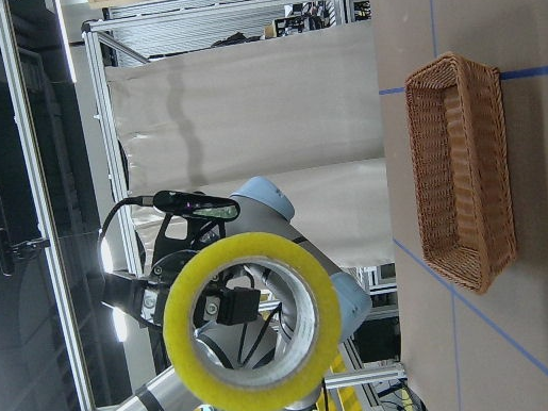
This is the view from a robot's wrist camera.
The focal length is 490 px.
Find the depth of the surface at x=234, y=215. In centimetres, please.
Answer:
about 48.4 centimetres
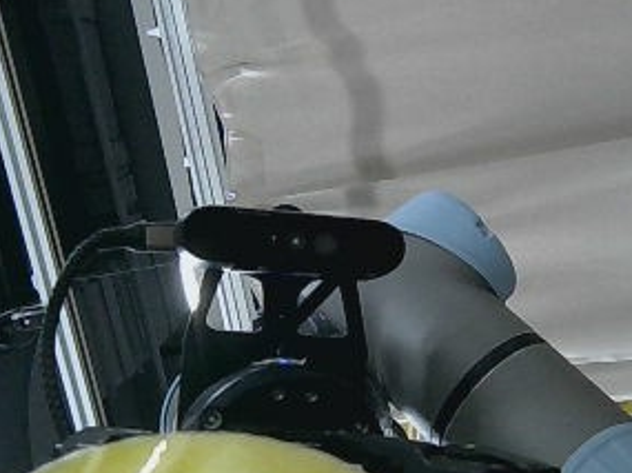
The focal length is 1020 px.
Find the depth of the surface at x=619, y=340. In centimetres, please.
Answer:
about 176.1 centimetres
